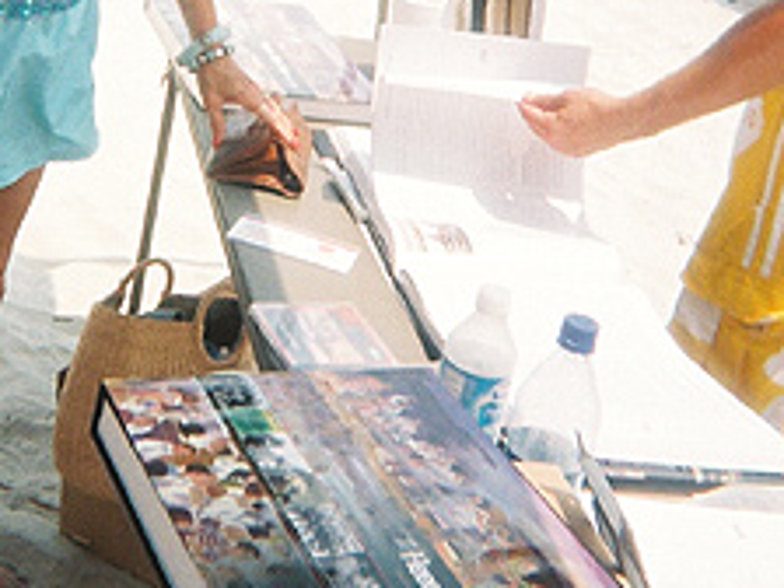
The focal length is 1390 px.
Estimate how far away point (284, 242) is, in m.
1.829
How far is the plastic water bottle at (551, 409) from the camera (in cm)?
141.8
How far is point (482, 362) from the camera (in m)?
1.422
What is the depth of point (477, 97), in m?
2.029
